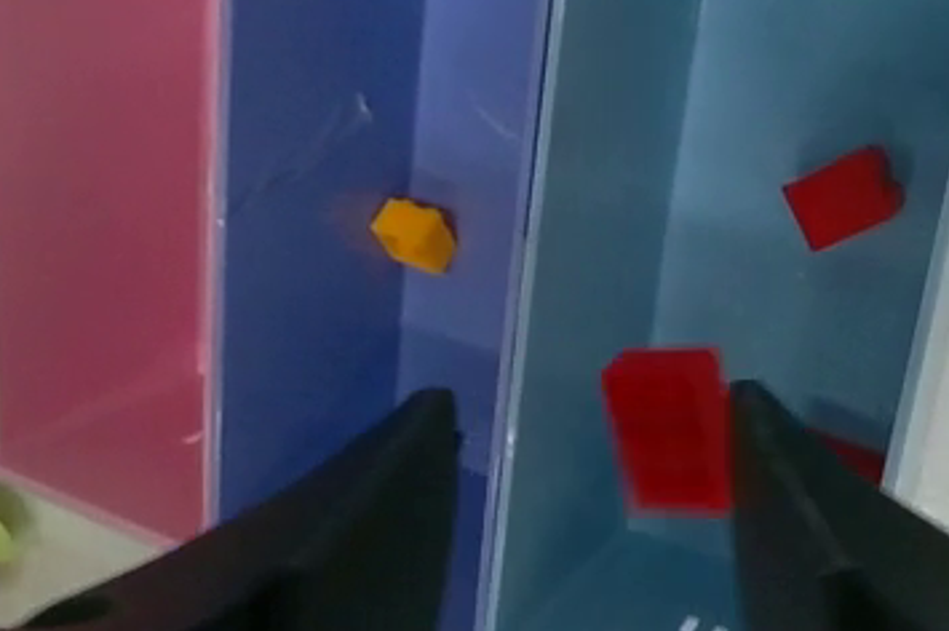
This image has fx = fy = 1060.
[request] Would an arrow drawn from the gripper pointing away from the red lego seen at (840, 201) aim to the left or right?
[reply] Left
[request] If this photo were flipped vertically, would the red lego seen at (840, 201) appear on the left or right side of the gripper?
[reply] Right
